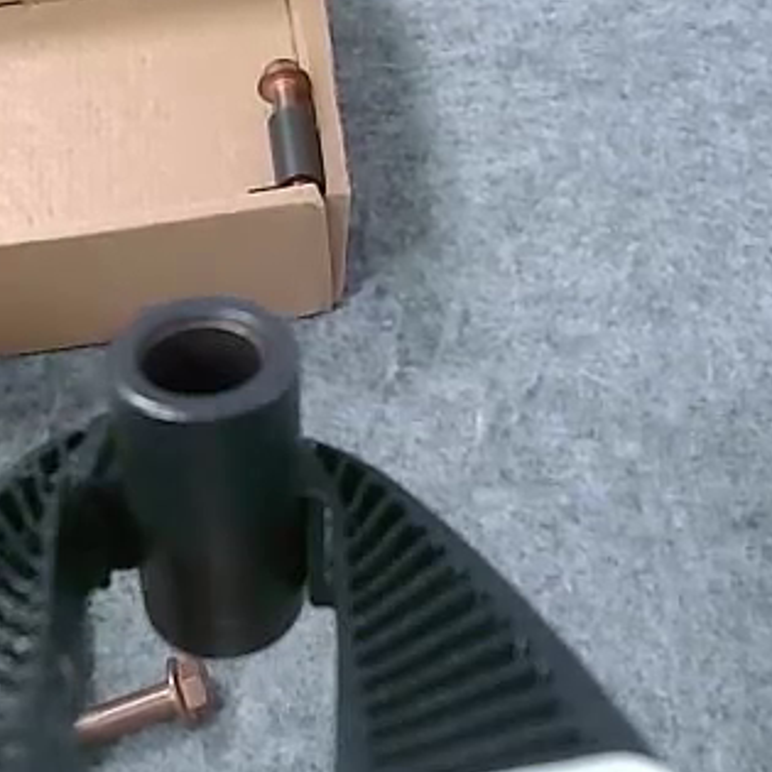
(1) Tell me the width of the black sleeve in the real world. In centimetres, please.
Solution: 2.0 centimetres.
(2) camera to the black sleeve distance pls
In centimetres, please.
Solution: 11.5 centimetres.
